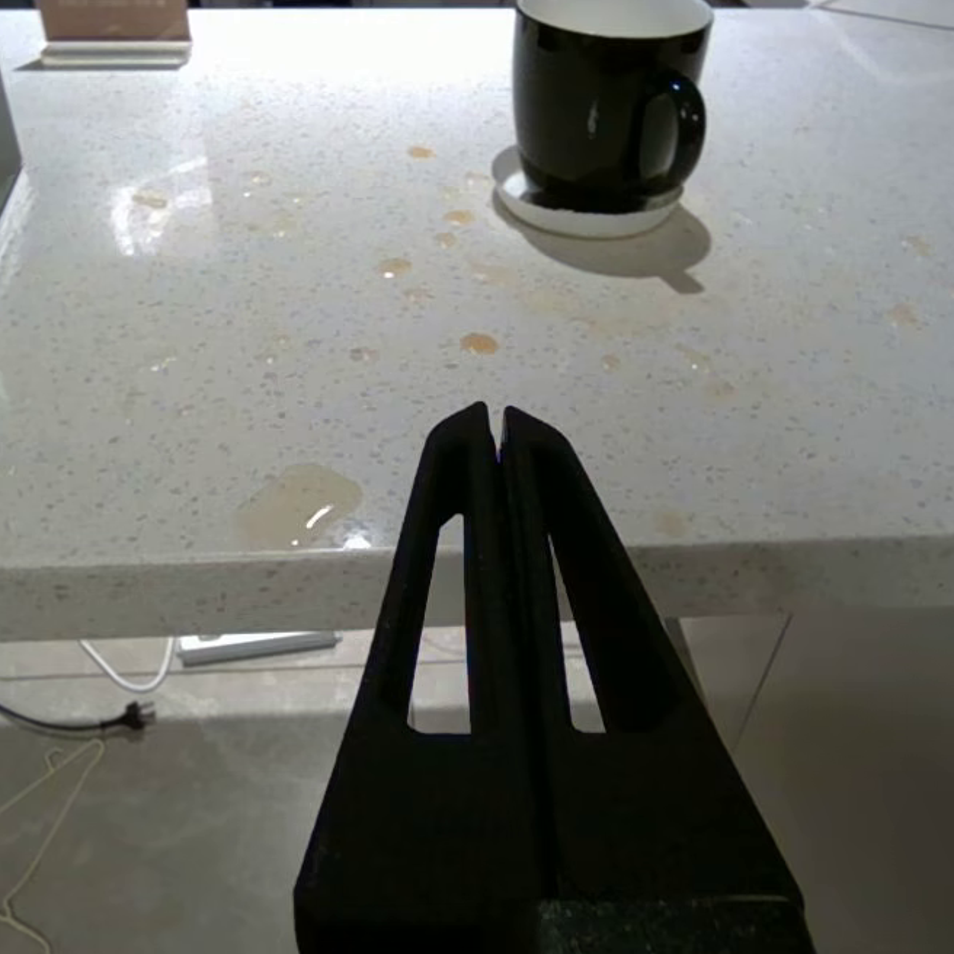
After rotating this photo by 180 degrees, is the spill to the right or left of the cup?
Right.
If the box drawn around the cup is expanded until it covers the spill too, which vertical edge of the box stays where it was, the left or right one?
Right.
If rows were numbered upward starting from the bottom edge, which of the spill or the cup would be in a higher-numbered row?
The cup.
